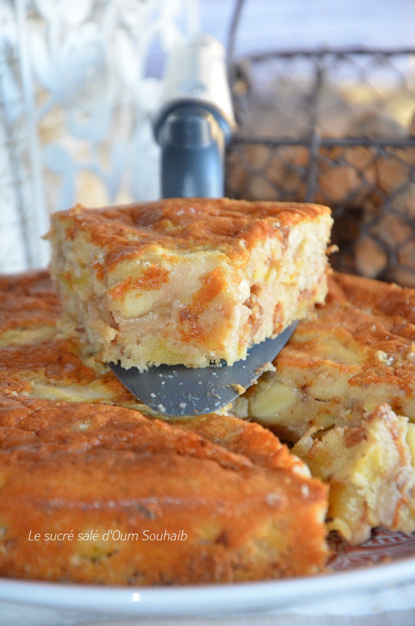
> How far does the metal spatula blade at <198, 380> sit from the cake server at <196, 177>? Answer in mm. Roughly is fine. Format: JSON
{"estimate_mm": 132}
> What distance separates the slice of cake at <187, 276> from the camera? Answer in mm. Roughly is fine. Format: JSON
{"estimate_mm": 252}
> Say the depth of the metal spatula blade at <198, 380>. Answer in mm. Roughly is fine. Format: JSON
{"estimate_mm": 250}
